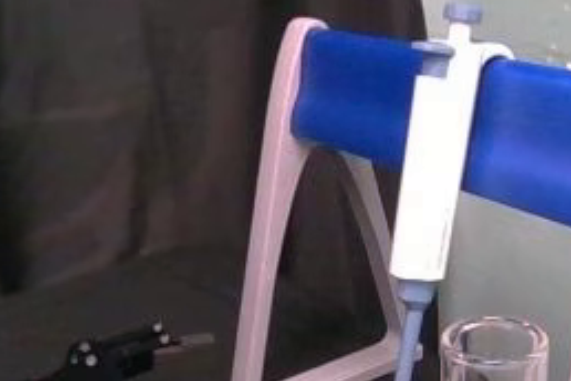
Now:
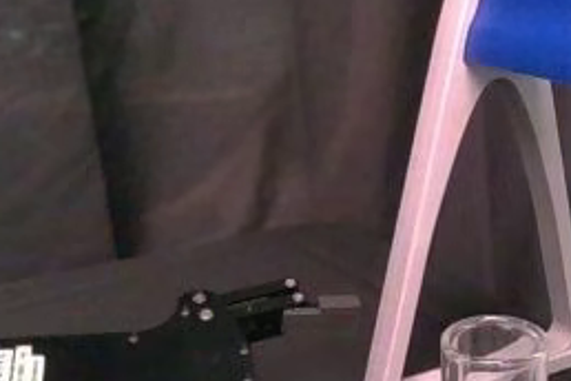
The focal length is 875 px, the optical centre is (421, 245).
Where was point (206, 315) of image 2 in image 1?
[91, 361]
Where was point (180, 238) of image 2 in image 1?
[60, 270]
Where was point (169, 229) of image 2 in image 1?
[49, 263]
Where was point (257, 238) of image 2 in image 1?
[132, 265]
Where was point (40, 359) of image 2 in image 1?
out of view
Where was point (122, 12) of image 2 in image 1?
out of view
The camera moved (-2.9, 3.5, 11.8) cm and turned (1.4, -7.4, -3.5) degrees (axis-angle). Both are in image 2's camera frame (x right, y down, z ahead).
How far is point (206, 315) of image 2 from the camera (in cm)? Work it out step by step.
In image 1: (91, 361)
Lens distortion: small
Corrected for the turn = (91, 361) rotated by (-1.4, 7.4, 3.5) degrees = (207, 362)
Parallax in y = 362 - 315 = 47 px
Pixels from centre = 362 - 245 = 117 px
Depth = (focal length * move down - pixels from centre * move ahead) / parallax = (875 * 3.5 - 117 * 11.8) / 47 = (3062.5 - 1380.6) / 47 = 1681.9 / 47 = 35.8 cm
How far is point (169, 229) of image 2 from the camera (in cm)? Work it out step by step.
In image 1: (49, 263)
Lens distortion: small
Corrected for the turn = (49, 263) rotated by (-1.4, 7.4, 3.5) degrees = (175, 265)
Parallax in y = 265 - 229 = 36 px
Pixels from centre = 265 - 245 = 20 px
Depth = (focal length * move down - pixels from centre * move ahead) / parallax = (875 * 3.5 - 20 * 11.8) / 36 = (3062.5 - 236) / 36 = 2826.5 / 36 = 78.5 cm
